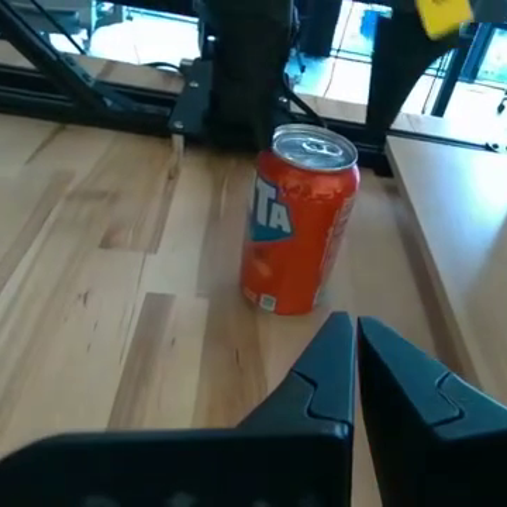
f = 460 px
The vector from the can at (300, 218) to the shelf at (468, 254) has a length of 15.7 cm.
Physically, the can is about 13.2 cm in length.
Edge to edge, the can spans 5.8 cm.
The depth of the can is 26.9 cm.
